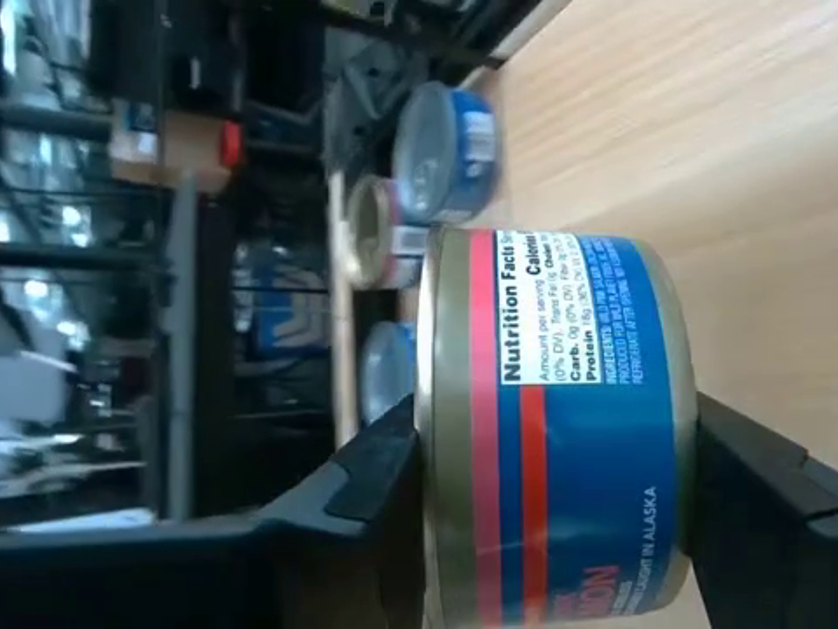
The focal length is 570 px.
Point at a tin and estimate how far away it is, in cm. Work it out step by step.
Location: (547, 420)
Opposite edges: (421, 428), (695, 428)
Size in the image = 695 - 421 = 274 px
Actual size ≈ 4.1 cm
Distance = focal length * actual size / size in the image = 570 * 4.1 / 274 = 8.5 cm
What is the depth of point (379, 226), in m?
0.413
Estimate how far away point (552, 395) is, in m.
0.082
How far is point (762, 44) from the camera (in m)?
0.153
